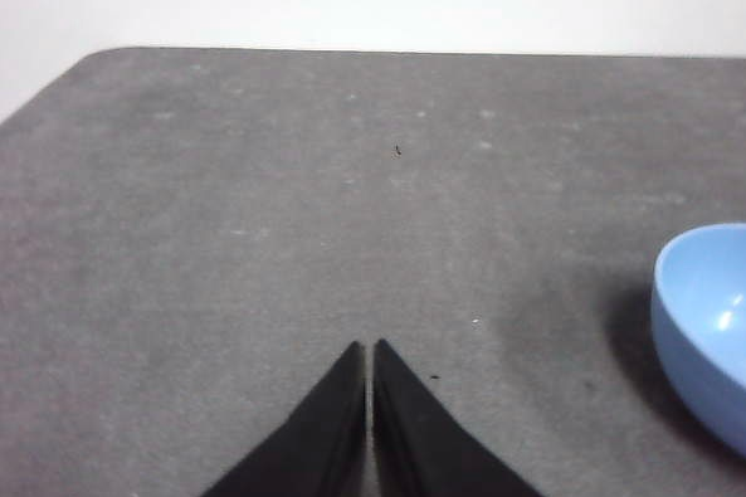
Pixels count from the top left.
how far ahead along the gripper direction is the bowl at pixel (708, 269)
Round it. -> 16 cm
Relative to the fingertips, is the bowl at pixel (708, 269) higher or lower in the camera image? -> higher
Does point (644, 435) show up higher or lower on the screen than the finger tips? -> lower
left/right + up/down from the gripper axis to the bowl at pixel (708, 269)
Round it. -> 17 cm to the right; 5 cm down
